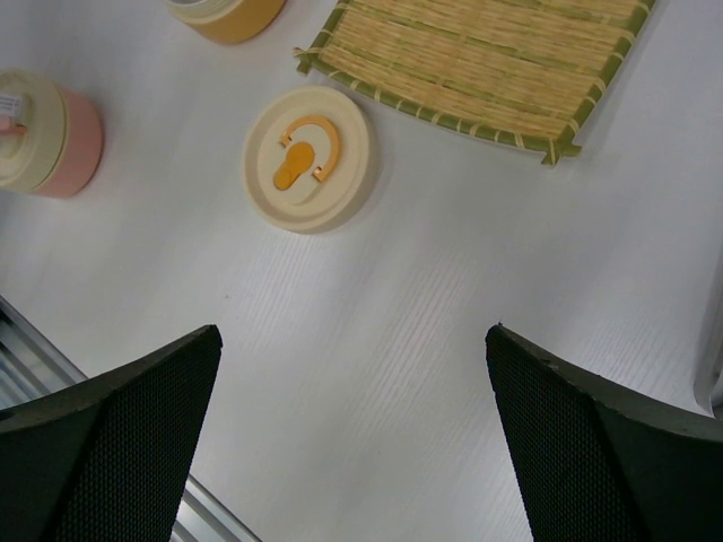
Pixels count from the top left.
Input: How should I move, left or right, to get my gripper in line with the round cream lunch box lid at (28,157)?
Output: left
Input: In gripper-forward terms, how far away is the round cream lunch box lid at (28,157) from the tips? Report lengths in metres. Roughly is fine.
Output: 0.26
